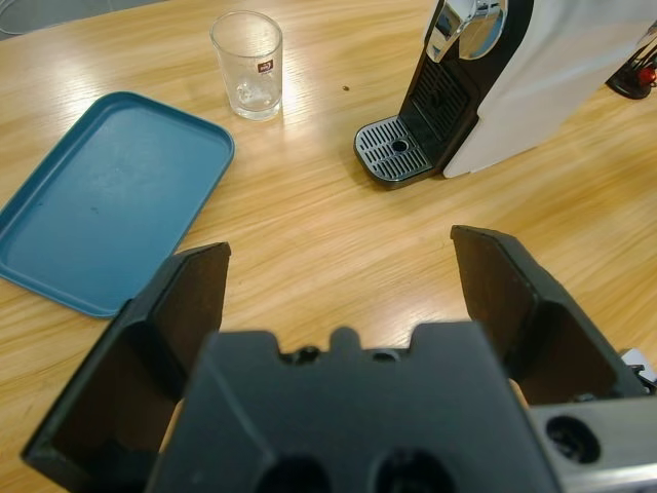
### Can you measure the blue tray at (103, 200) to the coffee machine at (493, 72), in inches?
It's about 15.2 inches.

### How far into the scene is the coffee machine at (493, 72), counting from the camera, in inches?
9.7 inches, roughly.

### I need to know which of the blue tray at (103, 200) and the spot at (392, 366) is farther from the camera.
The more distant is the blue tray at (103, 200).

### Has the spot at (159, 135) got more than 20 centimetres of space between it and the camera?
yep

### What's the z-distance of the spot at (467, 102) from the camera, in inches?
Depth: 11.0 inches.

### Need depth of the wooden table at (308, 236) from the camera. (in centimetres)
It's roughly 33.6 centimetres from the lens.

